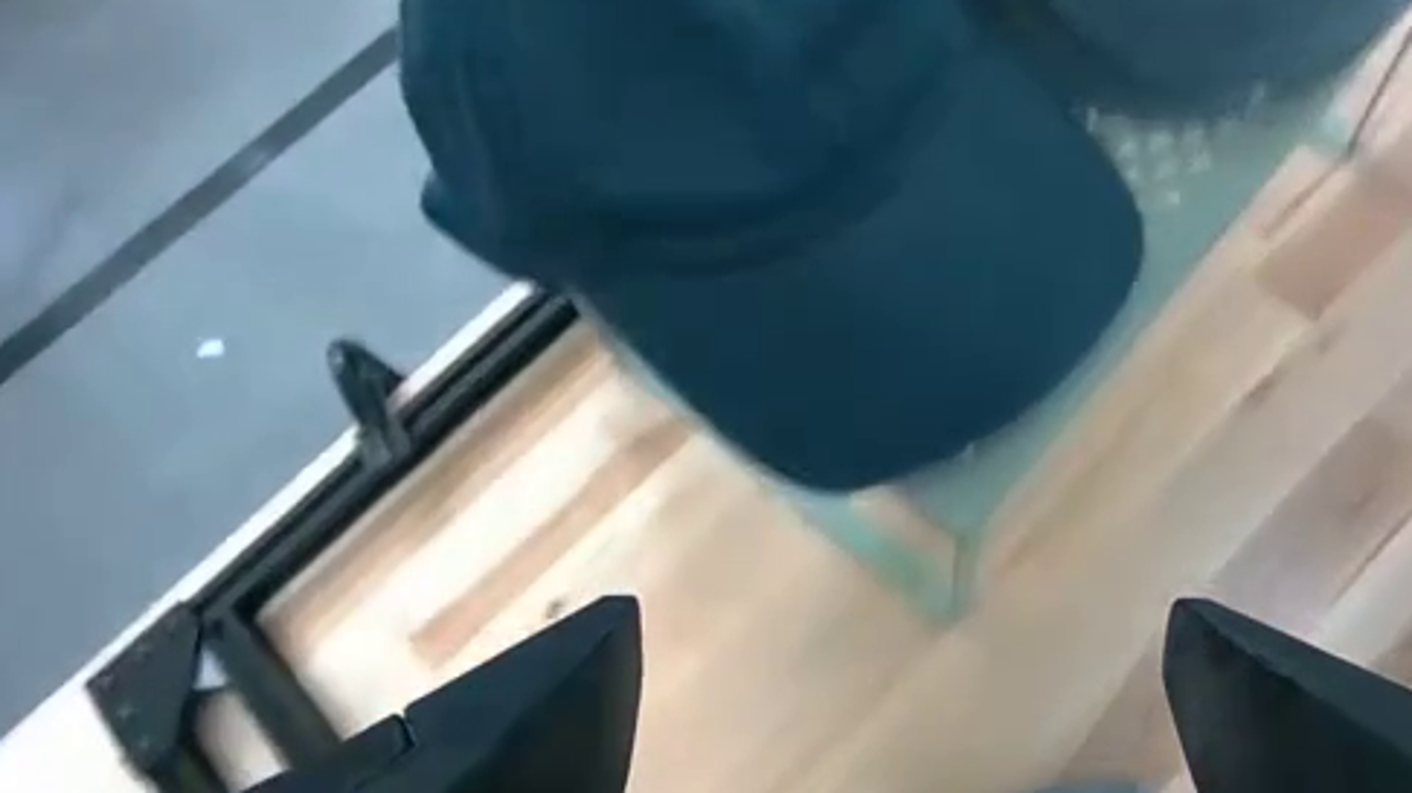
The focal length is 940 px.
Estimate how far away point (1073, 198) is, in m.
0.28
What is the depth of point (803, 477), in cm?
28.8
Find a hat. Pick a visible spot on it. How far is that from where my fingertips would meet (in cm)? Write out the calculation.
Where the fingertips would meet: at (901, 651), depth ≈ 11.0 cm
Hat: at (745, 149), depth ≈ 24.2 cm
Forward = object depth − fingertip depth = 24.2 − 11.0 = 13.2 cm
Right of the fingertips ≈ -2.8 cm
Down from the fingertips ≈ -10.6 cm
Straight-line distance = √(forward² + right² + down²) = √(13.2² + (-2.8)² + (-10.6)²) = 17.2 cm
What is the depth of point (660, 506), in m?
0.47
